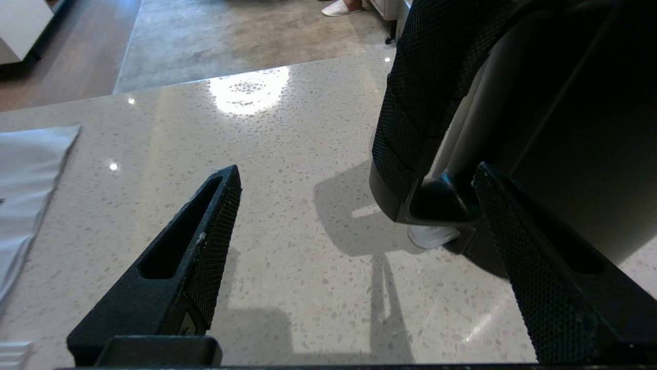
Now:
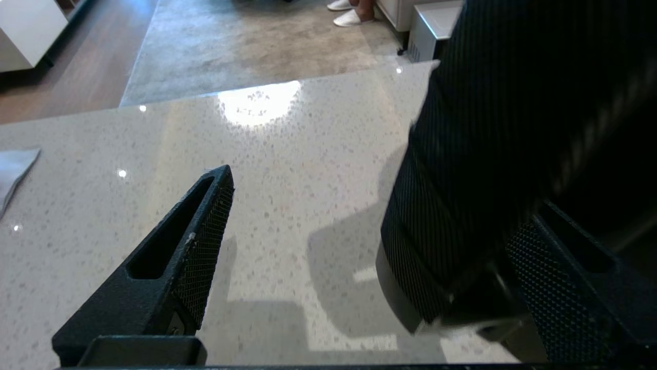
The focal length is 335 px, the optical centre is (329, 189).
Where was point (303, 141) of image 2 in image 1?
[306, 114]
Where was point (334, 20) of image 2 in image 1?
[323, 10]
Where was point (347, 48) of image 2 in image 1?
[336, 38]
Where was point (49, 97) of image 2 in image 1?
[39, 91]
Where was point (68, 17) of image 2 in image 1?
[53, 9]
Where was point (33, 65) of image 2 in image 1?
[20, 58]
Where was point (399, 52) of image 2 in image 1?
[387, 41]
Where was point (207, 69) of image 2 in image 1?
[197, 60]
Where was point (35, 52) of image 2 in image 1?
[22, 45]
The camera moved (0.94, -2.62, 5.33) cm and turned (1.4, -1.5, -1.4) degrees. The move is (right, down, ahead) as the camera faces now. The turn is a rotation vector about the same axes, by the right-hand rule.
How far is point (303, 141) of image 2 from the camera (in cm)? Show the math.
Same point in image 1: (306, 114)
Lens distortion: small
Corrected for the turn = (306, 114) rotated by (-1.4, 1.5, 1.4) degrees = (317, 122)
Parallax in y = 122 − 141 = -19 px
Pixels from centre = 122 − 189 = -67 px
Depth = (focal length × move down − pixels from centre × move ahead) ÷ parallax = (335 × (-2.62) − (-67) × 5.33) ÷ (-19) = (-877.7 − (-357.11)) ÷ (-19) = -520.59 ÷ (-19) = 27.4 cm
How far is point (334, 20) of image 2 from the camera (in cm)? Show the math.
Same point in image 1: (323, 10)
Lens distortion: small
Corrected for the turn = (323, 10) rotated by (-1.4, 1.5, 1.4) degrees = (336, 20)
Parallax in x = 336 − 334 = 2 px, too small to triangulate
Estimated depth ≈ 225.1 cm
